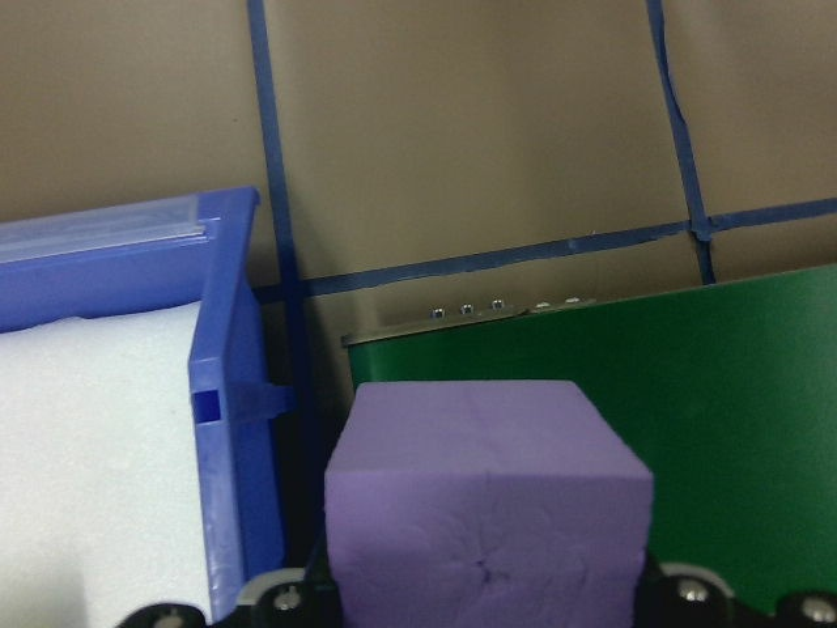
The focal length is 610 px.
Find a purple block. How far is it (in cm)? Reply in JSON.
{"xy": [485, 504], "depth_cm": 11.3}
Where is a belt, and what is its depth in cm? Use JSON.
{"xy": [733, 391], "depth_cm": 26.9}
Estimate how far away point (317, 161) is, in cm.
31.9
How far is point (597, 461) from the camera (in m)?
0.12
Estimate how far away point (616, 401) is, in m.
0.27
